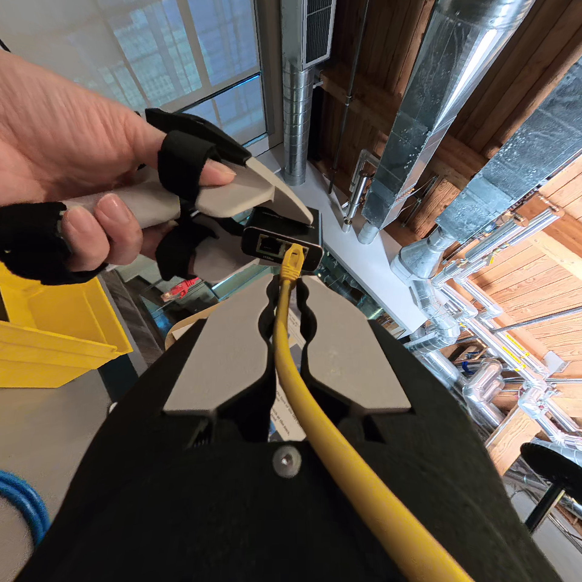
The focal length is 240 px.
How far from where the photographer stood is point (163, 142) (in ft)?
0.412

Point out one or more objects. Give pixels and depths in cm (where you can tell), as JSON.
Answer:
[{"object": "yellow cord", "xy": [283, 330]}, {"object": "blue cord", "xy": [25, 503]}, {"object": "switch", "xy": [282, 228], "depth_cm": 16.1}, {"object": "yellow bin", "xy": [47, 333], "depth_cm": 24.5}]

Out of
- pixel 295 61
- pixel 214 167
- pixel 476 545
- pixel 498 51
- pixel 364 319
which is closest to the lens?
pixel 476 545

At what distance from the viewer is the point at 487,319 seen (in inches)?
103.04

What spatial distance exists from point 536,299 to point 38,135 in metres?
3.564

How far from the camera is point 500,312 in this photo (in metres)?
2.465

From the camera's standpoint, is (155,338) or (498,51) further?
(155,338)

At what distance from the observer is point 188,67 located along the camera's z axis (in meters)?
2.406

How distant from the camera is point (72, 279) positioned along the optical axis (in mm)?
126

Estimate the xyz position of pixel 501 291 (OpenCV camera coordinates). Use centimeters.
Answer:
(238.4, 0.9, 276.1)

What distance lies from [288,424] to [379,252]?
307.7 cm

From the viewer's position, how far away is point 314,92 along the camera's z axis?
2973 millimetres

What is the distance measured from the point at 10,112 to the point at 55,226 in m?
0.045

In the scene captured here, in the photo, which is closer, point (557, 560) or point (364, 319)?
point (364, 319)

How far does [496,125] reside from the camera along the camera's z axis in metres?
1.954

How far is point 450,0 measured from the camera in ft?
4.045

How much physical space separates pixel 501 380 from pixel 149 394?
13.083ft

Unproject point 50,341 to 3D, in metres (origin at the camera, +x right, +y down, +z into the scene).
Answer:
(-0.253, 0.054, 0.257)
